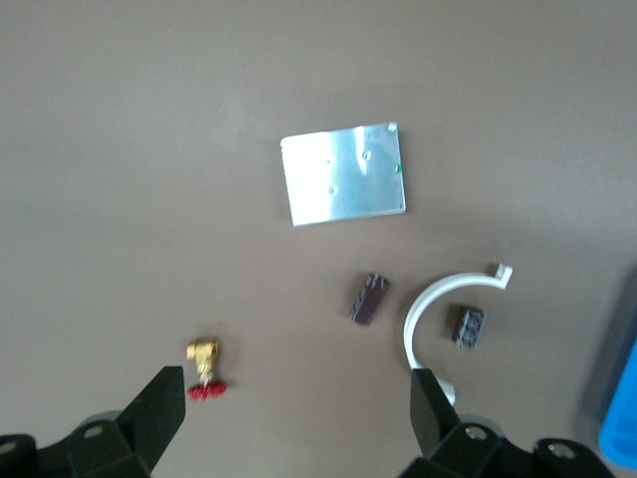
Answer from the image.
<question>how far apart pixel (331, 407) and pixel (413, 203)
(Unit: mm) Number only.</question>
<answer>297</answer>
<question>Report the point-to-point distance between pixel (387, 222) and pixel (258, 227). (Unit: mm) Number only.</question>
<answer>163</answer>
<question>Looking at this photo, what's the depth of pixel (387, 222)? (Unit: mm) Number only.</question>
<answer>480</answer>
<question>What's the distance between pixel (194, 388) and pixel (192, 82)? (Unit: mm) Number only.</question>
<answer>394</answer>
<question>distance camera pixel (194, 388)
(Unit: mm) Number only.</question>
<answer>513</answer>
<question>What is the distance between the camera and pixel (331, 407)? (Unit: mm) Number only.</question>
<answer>528</answer>
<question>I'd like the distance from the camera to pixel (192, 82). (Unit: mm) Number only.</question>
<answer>467</answer>
